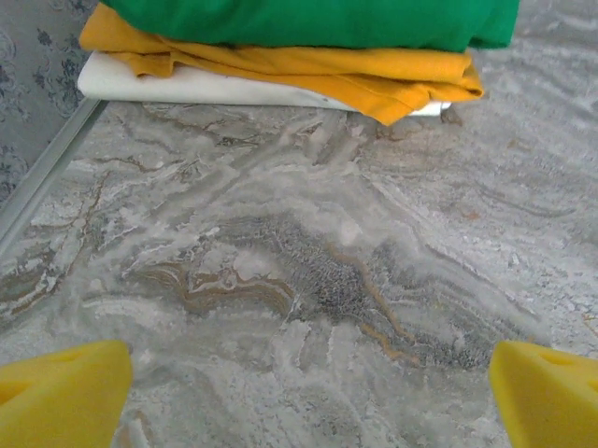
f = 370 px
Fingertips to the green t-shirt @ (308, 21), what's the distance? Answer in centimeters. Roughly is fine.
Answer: The green t-shirt @ (308, 21) is 18 cm away.
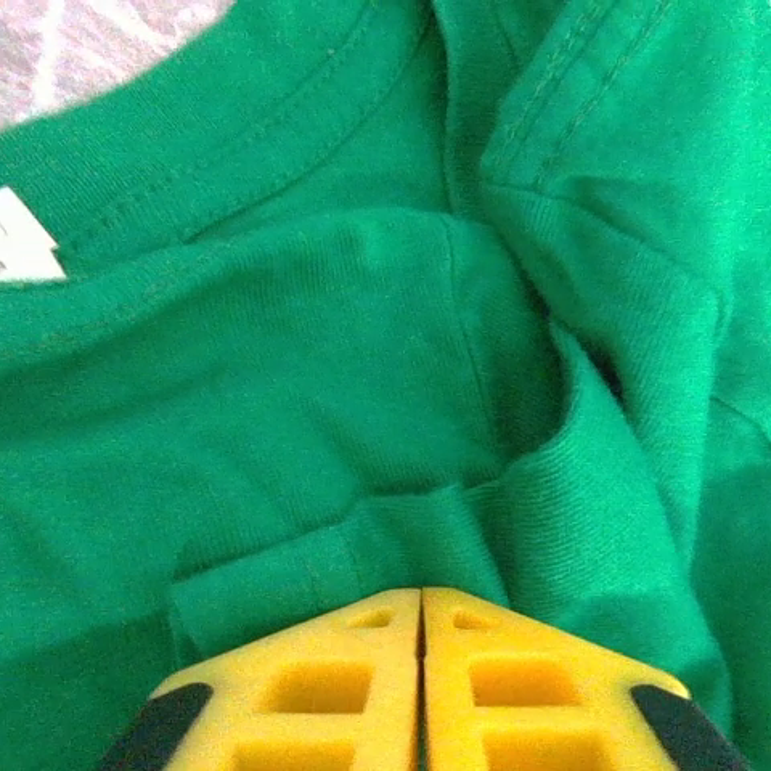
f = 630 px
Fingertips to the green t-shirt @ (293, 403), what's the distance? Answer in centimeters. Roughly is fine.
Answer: The green t-shirt @ (293, 403) is 4 cm away.
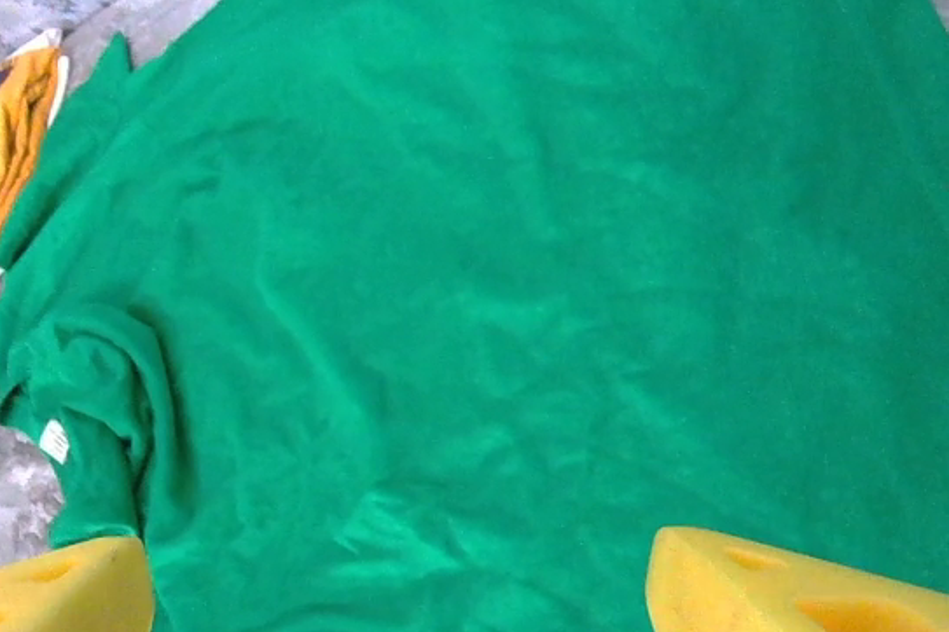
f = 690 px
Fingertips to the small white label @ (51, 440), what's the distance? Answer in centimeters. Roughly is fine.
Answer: The small white label @ (51, 440) is 43 cm away.
